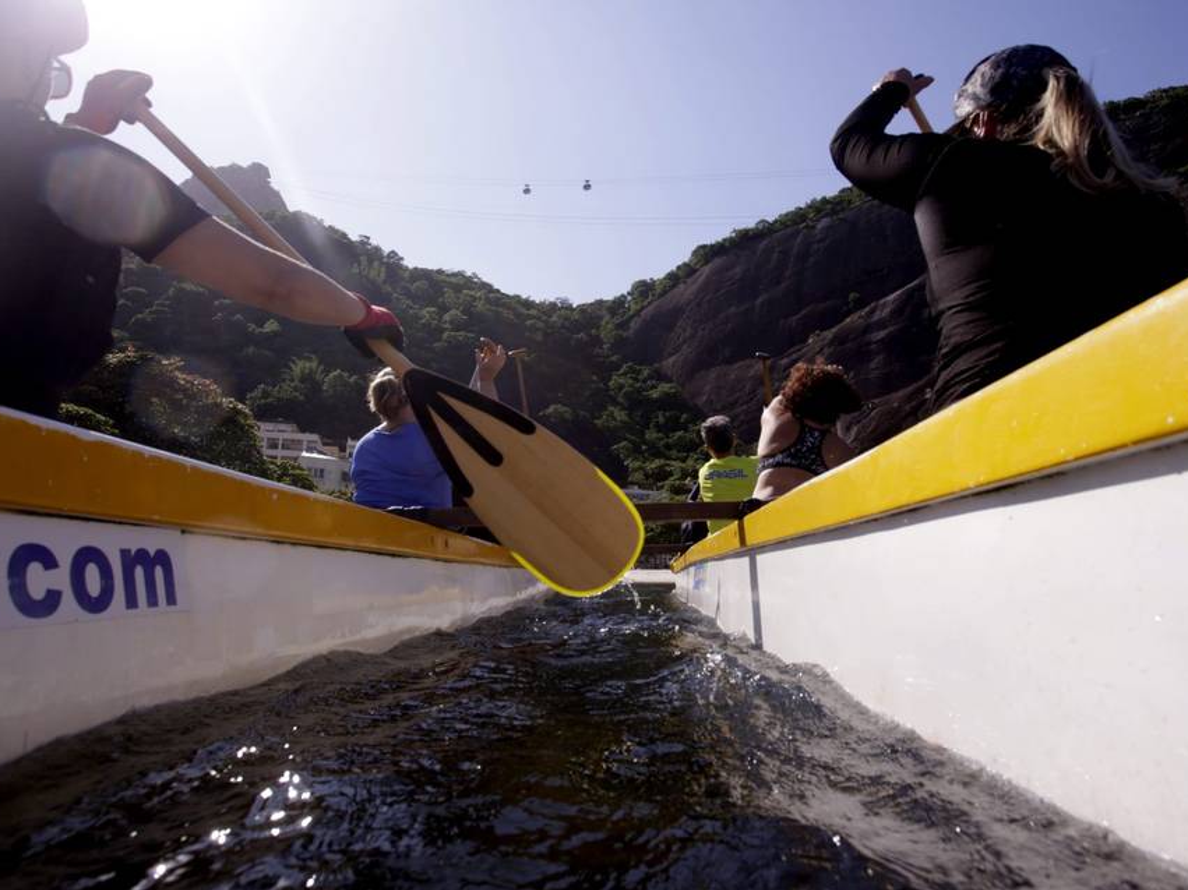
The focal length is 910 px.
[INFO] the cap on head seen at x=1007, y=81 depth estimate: 1.591 meters
